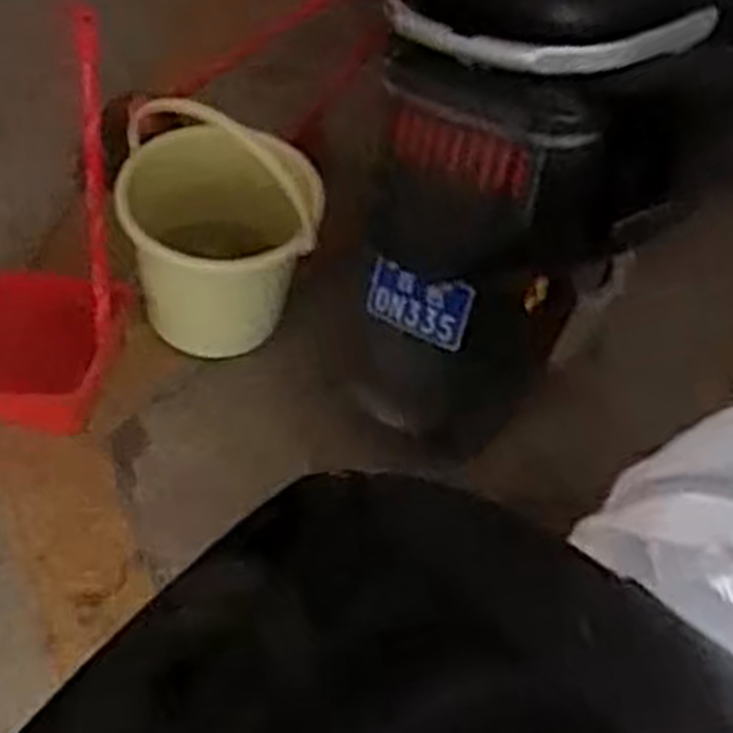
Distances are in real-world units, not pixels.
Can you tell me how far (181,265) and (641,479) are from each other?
2.654 ft

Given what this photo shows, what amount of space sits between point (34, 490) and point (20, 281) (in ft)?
1.134

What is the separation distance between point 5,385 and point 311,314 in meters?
0.458

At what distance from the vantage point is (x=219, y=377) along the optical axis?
162.9cm

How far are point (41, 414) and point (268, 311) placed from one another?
1.182 feet

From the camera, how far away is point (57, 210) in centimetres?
184.2

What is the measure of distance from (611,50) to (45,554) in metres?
0.946

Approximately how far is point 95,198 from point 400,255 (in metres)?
0.401

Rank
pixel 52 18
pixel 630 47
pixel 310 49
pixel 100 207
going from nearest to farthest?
1. pixel 630 47
2. pixel 100 207
3. pixel 52 18
4. pixel 310 49

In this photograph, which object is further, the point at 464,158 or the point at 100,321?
the point at 100,321

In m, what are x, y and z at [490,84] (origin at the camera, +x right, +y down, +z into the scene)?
(0.141, -0.319, 1.225)

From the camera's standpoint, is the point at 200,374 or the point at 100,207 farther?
the point at 200,374

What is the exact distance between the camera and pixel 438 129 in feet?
4.225

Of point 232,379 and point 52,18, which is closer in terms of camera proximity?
point 232,379

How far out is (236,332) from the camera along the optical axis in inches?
63.11

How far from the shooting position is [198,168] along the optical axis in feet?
5.141

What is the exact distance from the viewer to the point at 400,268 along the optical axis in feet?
4.481

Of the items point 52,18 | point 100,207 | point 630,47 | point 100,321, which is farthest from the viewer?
point 52,18

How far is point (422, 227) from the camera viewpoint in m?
1.383

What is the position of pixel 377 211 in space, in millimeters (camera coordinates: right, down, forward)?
(15, -198, 1387)

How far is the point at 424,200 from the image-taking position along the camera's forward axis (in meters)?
1.362

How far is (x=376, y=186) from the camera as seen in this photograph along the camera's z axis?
54.23 inches

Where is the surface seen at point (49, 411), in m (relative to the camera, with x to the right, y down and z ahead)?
(-0.449, 0.066, 1.511)
